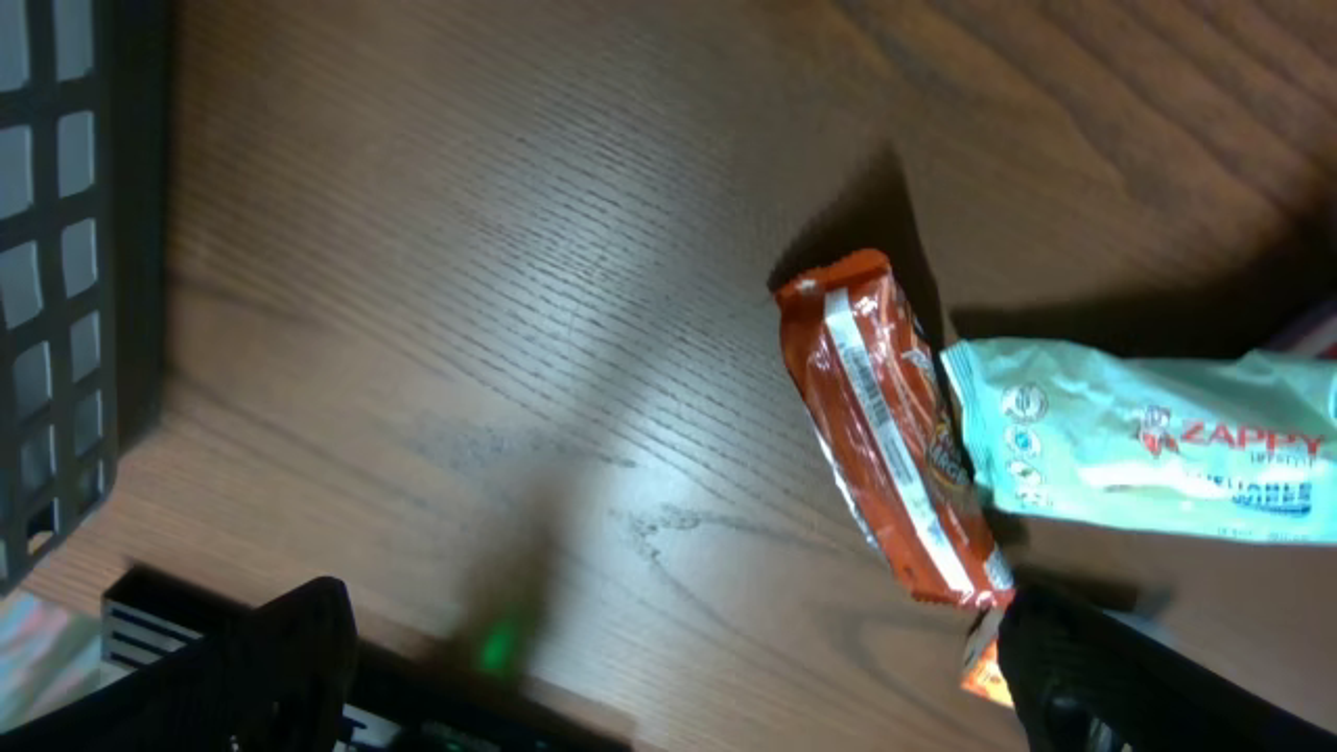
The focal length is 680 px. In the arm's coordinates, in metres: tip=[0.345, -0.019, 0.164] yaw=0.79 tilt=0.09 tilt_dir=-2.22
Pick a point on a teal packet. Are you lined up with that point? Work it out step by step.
Teal packet: at (1135, 445)
Where the gripper would land: (714, 254)
Offset right in the picture ≈ 0.141 m
Offset up in the picture ≈ -0.044 m
Picture right, in the arm's axes = (cos(yaw), sin(yaw)) = (cos(0.79), sin(0.79)) = (0.704, 0.710)
Picture up, in the arm's axes = (-sin(yaw), cos(yaw)) = (-0.710, 0.704)
Move = offset right × picture right + offset up × picture up = 0.141 × (0.704, 0.710) + (-0.044) × (-0.710, 0.704) = (0.131, 0.069) m
Goal = tip + move = (0.345, -0.019) + (0.131, 0.069) = (0.476, 0.050) m
Distance to move = √(0.131² + 0.069²) = 0.148 m
Lined up (within 0.02 m)? 0.148 ≥ 0.02, so no
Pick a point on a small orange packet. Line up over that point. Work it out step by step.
Small orange packet: at (851, 343)
Where the gripper would land: (714, 254)
Offset right in the picture ≈ 0.049 m
Offset up in the picture ≈ -0.021 m
Picture right, in the arm's axes = (cos(yaw), sin(yaw)) = (cos(0.79), sin(0.79)) = (0.704, 0.710)
Picture up, in the arm's axes = (-sin(yaw), cos(yaw)) = (-0.710, 0.704)
Move = offset right × picture right + offset up × picture up = 0.049 × (0.704, 0.710) + (-0.021) × (-0.710, 0.704) = (0.049, 0.020) m
Goal = tip + move = (0.345, -0.019) + (0.049, 0.020) = (0.394, 0.001) m
Distance to move = √(0.049² + 0.020²) = 0.053 m
Lined up before the move (within 0.02 m)? 0.053 ≥ 0.02, so no
